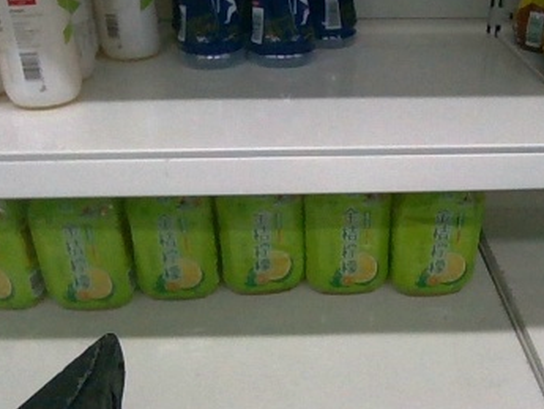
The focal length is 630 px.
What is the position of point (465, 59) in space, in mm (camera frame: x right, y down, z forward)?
(219, -164, 696)

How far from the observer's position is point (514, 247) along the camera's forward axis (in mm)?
827

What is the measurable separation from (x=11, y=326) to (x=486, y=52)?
633 millimetres

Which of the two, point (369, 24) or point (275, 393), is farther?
point (369, 24)

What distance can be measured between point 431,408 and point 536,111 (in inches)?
12.01

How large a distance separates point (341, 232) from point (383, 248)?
0.061 m

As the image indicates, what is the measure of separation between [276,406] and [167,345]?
0.488 ft

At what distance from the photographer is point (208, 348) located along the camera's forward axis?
2.297ft

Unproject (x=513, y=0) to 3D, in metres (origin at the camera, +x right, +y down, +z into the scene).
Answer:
(0.308, -0.260, 0.781)

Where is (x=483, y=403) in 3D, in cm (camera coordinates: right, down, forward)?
(21.1, 19.9, 61.4)

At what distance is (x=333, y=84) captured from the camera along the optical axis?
63.0 centimetres

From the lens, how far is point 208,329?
2.379 ft

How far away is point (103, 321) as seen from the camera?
74.2 centimetres

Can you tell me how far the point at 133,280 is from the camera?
77.2 cm

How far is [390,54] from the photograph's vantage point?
71.8 cm

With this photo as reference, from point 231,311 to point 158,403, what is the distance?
0.147 meters

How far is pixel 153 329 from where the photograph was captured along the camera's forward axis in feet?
2.393

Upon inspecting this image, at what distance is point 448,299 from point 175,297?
32.8cm

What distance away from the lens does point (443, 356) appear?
67.1cm
